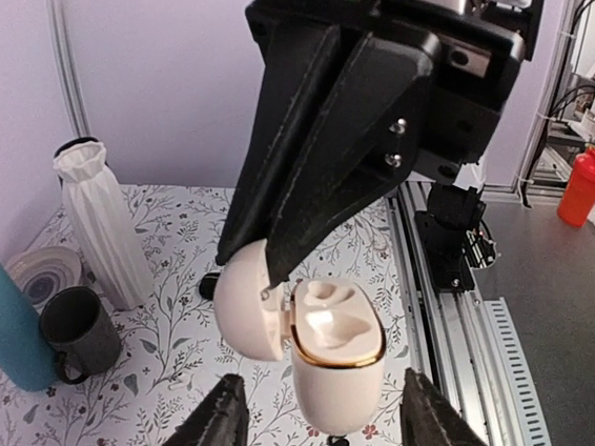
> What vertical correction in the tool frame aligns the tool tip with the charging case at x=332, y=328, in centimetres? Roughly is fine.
2 centimetres up
